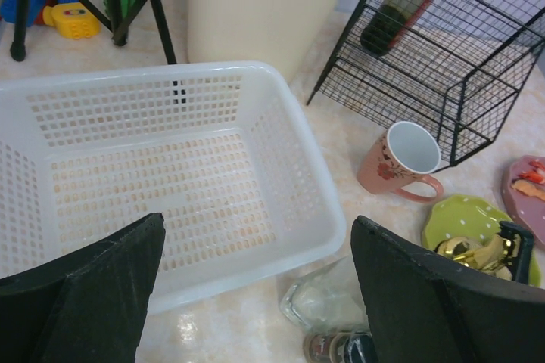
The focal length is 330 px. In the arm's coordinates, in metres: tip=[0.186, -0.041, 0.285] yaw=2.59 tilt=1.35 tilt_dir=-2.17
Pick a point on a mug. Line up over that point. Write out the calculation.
Mug: at (399, 168)
Where the gripper would land: (211, 286)
Offset right in the image ~ 0.232 m
Offset up in the image ~ 0.157 m
Image right, in the arm's axes = (cos(yaw), sin(yaw)) = (cos(2.59), sin(2.59)) = (-0.852, 0.524)
Image up, in the arm's axes = (-sin(yaw), cos(yaw)) = (-0.524, -0.852)
Move = offset right * image right + offset up * image up = 0.232 * (-0.852, 0.524) + 0.157 * (-0.524, -0.852) = (-0.280, -0.012) m
Goal = tip + move = (0.186, -0.041) + (-0.280, -0.012) = (-0.094, -0.053) m
Distance to move = sqrt((-0.280)**2 + (-0.012)**2) = 0.280 m
Lined up already (within 0.02 m)? 0.280 >= 0.02, so no
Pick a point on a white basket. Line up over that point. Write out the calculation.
White basket: at (94, 149)
Where the gripper would land: (211, 286)
Offset right in the image ~ -0.156 m
Offset up in the image ~ 0.180 m
Image right, in the arm's axes = (cos(yaw), sin(yaw)) = (cos(2.59), sin(2.59)) = (-0.852, 0.524)
Image up, in the arm's axes = (-sin(yaw), cos(yaw)) = (-0.524, -0.852)
Move = offset right * image right + offset up * image up = -0.156 * (-0.852, 0.524) + 0.180 * (-0.524, -0.852) = (0.039, -0.235) m
Goal = tip + move = (0.186, -0.041) + (0.039, -0.235) = (0.225, -0.276) m
Distance to move = sqrt(0.039**2 + (-0.235)**2) = 0.238 m
Lined up already (within 0.02 m)? 0.238 >= 0.02, so no
